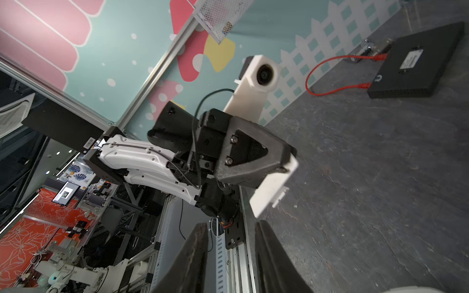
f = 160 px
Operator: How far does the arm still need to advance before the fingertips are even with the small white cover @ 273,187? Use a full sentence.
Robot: Counting only the direction the gripper points, the small white cover @ 273,187 is ahead of the jaw tips by 0.035 meters.
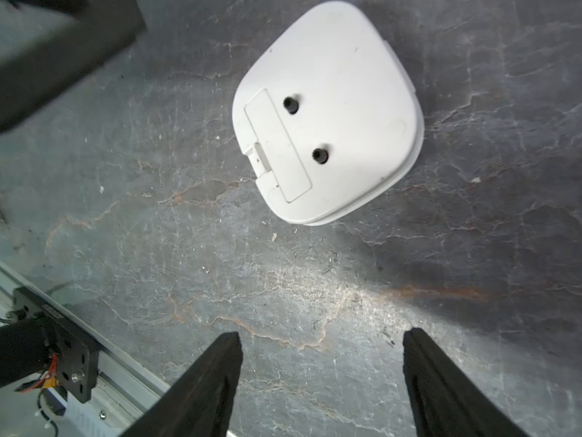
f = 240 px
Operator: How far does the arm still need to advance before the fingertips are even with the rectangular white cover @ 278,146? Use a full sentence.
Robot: Counting only the direction the gripper points, the rectangular white cover @ 278,146 is ahead of the jaw tips by 0.072 meters.
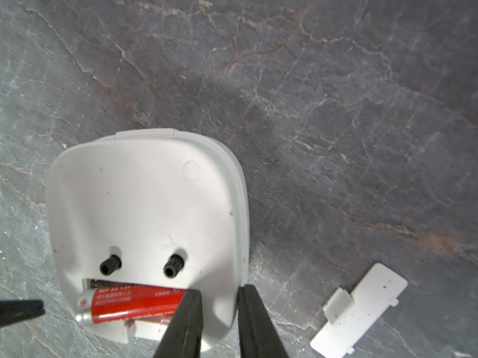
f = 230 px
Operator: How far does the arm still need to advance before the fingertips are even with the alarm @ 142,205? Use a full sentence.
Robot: Counting only the direction the gripper points, the alarm @ 142,205 is ahead of the jaw tips by 0.017 meters.
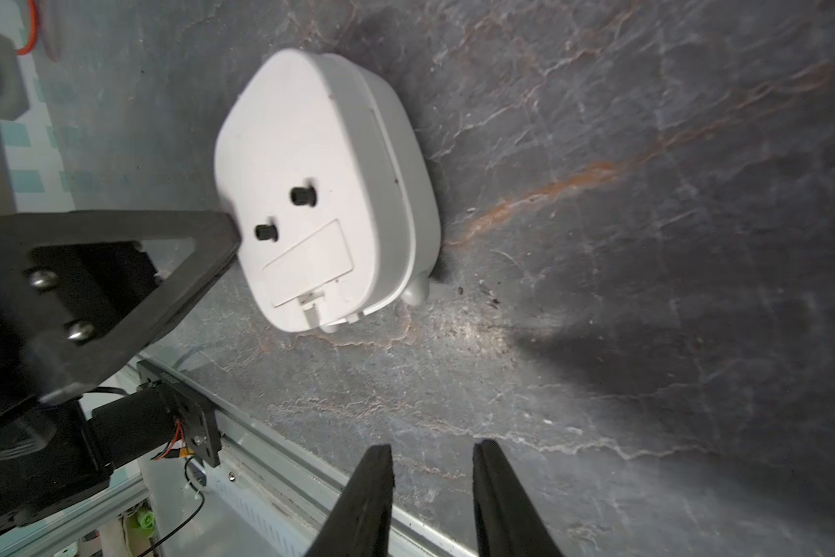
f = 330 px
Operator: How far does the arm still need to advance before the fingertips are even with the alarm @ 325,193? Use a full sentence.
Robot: Counting only the direction the gripper points, the alarm @ 325,193 is ahead of the jaw tips by 0.054 meters.
